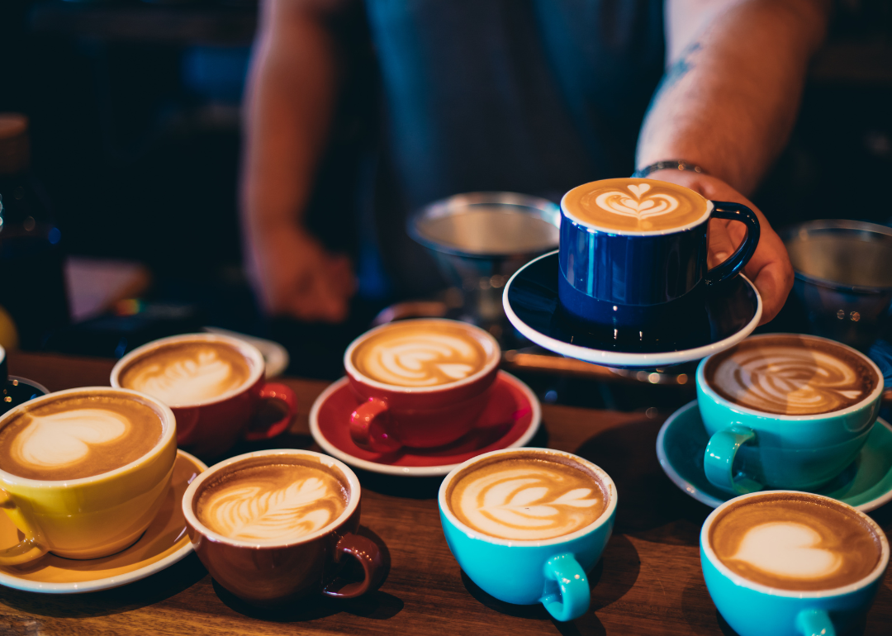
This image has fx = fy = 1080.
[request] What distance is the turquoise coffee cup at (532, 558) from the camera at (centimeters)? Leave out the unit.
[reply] 56.6
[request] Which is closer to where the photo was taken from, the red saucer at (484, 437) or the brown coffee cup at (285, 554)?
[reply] brown coffee cup
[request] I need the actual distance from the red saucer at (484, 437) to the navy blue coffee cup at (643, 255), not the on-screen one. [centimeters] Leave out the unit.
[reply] 21.7
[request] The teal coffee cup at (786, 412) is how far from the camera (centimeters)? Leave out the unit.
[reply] 64.9
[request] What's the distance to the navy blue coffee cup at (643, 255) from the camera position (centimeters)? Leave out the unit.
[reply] 57.7
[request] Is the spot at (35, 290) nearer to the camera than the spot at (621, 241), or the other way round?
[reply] spot at (621, 241)
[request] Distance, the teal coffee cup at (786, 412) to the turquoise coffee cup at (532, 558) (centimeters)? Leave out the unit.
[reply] 19.3
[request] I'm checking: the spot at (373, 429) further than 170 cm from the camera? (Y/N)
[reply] N
